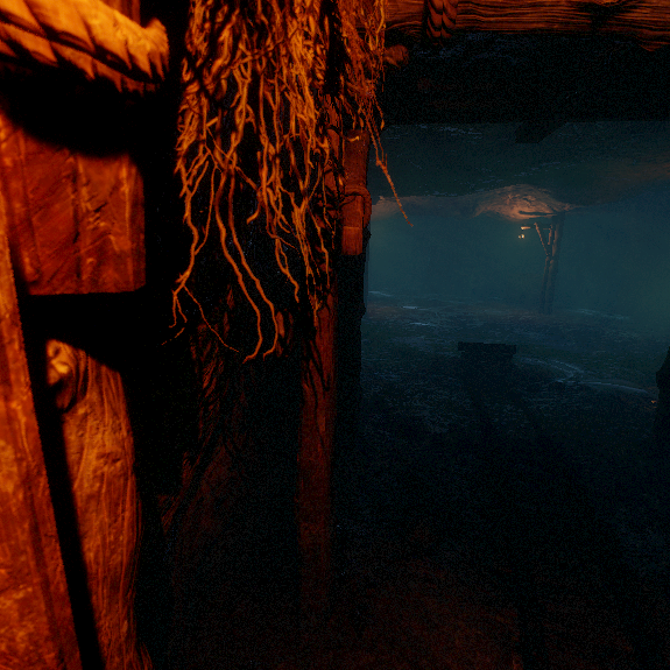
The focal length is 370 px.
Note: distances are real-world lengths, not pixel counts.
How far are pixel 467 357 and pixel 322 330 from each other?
654 cm

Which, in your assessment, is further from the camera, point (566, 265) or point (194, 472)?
point (566, 265)

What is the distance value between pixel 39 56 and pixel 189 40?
0.55m

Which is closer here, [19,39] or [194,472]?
[19,39]

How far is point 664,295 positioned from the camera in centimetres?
1729

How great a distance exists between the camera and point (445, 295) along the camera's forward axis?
83.3 feet

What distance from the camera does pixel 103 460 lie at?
0.70 m

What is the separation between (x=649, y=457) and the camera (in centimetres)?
487

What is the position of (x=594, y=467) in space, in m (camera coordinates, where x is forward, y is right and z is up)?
(4.80, 3.39, -1.72)

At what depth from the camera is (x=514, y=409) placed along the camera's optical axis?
21.0 feet

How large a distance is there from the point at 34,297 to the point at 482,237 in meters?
27.7

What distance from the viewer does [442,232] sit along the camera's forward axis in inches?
1011

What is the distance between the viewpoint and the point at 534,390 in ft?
24.1

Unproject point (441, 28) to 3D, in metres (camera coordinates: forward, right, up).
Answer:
(1.65, 0.47, 1.36)

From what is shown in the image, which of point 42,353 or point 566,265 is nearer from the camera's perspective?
point 42,353

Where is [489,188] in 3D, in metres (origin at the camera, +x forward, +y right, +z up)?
(11.72, 4.91, 4.64)

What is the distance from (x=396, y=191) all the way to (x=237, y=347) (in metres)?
10.9

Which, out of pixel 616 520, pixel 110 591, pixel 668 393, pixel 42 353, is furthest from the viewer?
pixel 668 393

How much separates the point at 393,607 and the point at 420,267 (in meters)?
31.9

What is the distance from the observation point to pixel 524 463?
15.9ft

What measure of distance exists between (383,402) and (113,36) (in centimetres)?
640

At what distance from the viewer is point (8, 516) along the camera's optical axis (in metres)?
0.46

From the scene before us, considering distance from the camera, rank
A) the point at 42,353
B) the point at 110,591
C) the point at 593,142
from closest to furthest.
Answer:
the point at 42,353
the point at 110,591
the point at 593,142
